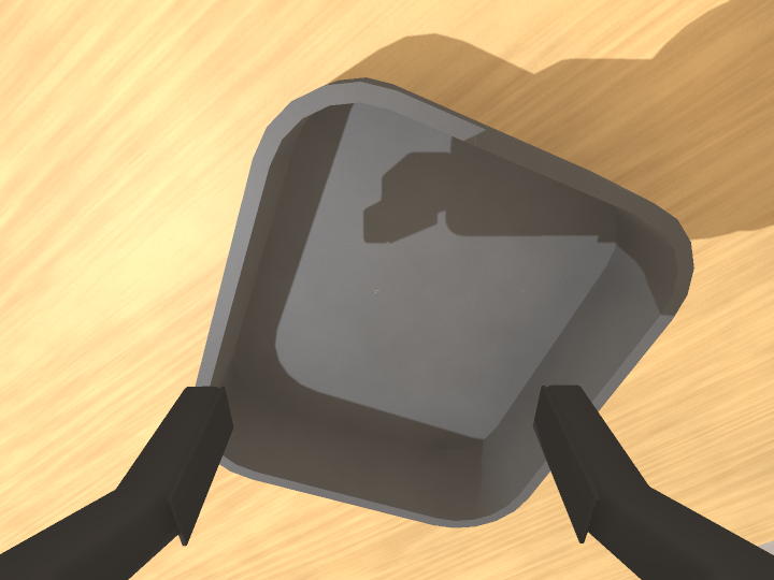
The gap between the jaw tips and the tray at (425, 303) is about 8.2 centimetres.
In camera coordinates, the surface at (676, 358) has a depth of 20.4 centimetres.
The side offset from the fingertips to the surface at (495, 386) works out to 5.2 centimetres right.
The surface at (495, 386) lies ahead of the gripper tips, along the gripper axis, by 7.7 centimetres.
